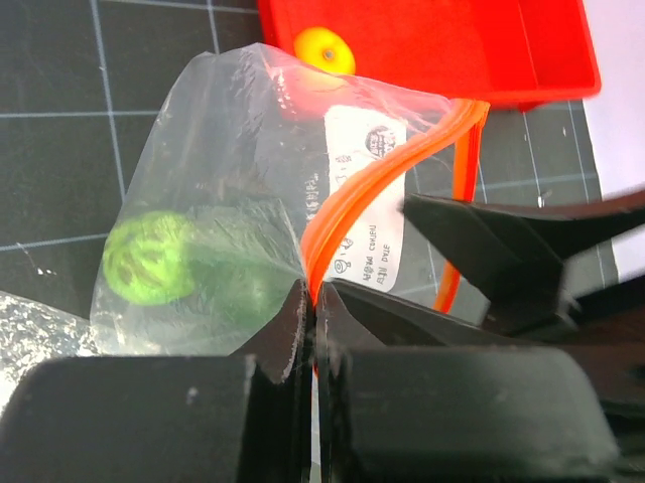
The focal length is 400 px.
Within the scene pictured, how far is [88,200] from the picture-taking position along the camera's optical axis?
1.094ft

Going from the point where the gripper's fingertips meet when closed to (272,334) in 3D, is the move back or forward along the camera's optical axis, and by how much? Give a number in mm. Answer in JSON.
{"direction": "back", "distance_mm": 55}

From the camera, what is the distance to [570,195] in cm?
58.2

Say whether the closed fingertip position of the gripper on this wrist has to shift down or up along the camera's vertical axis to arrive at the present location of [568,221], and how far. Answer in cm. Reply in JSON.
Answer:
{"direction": "up", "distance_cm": 2.9}

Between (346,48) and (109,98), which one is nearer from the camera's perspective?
(109,98)

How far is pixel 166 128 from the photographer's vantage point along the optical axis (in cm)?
34.6

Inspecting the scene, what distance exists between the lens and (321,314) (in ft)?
0.361

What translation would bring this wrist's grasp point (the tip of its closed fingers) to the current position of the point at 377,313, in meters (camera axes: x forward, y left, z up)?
(0.001, -0.024, -0.008)

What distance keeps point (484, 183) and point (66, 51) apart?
475 mm

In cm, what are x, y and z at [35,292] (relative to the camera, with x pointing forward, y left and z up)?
(31.2, 22.9, -3.9)

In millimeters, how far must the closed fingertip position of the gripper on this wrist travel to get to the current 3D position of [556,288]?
123

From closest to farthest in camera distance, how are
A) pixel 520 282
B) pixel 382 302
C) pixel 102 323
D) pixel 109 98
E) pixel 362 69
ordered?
pixel 382 302
pixel 520 282
pixel 102 323
pixel 109 98
pixel 362 69

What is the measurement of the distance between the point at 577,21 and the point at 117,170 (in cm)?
58.0

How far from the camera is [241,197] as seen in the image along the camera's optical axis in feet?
0.957

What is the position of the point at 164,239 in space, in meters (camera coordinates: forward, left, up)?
(0.296, 0.119, 0.003)

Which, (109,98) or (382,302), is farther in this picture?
(109,98)

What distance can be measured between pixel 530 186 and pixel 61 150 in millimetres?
555

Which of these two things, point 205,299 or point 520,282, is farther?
point 205,299

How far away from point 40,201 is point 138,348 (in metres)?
0.145

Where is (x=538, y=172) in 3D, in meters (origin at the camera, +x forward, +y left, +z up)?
(0.559, -0.306, 0.101)

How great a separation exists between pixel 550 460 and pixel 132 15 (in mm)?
448

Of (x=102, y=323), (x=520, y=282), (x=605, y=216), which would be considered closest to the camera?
(x=605, y=216)

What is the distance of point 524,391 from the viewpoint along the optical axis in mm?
32

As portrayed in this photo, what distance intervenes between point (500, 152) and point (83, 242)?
501 mm

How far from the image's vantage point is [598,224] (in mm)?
182

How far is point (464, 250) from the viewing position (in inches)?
8.82

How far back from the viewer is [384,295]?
15.4 centimetres
